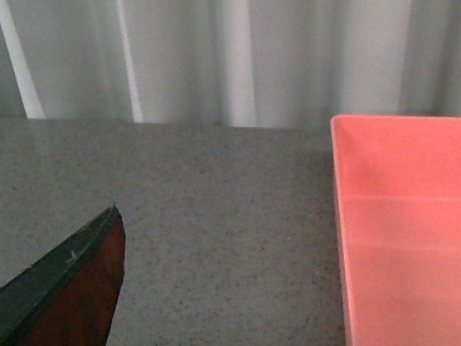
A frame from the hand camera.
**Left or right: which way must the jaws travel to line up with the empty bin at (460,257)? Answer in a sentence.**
Relative to the end effector, the empty bin at (460,257) falls on the right.

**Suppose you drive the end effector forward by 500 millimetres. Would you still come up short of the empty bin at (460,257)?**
no

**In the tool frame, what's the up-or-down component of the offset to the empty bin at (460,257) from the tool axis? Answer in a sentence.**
In the tool frame, the empty bin at (460,257)'s up/down displacement from the approach line is 293 millimetres down.

